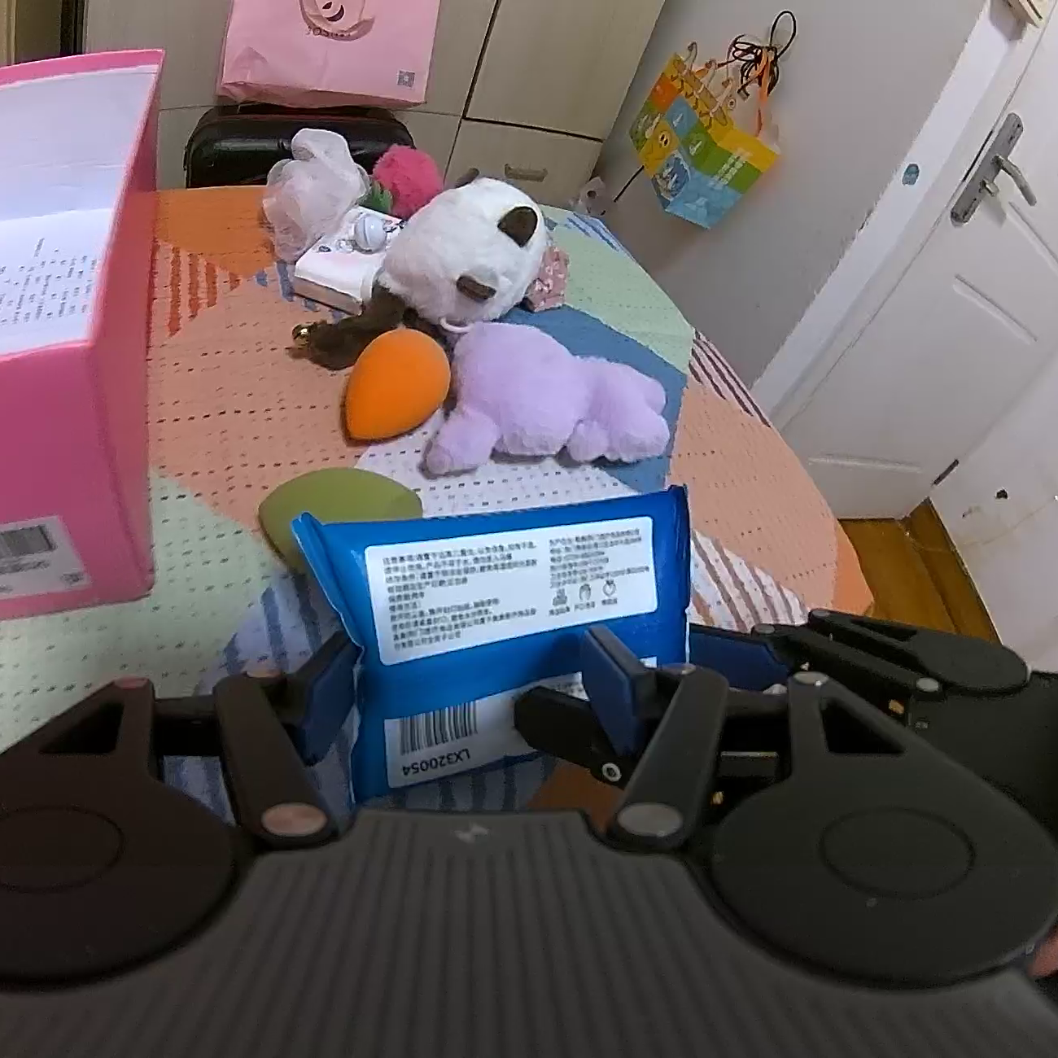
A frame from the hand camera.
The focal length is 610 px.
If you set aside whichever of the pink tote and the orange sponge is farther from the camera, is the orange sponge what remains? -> yes
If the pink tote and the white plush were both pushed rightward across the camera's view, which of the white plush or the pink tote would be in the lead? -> the white plush
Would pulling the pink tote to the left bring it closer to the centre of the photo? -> no
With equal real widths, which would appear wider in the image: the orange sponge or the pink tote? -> the orange sponge
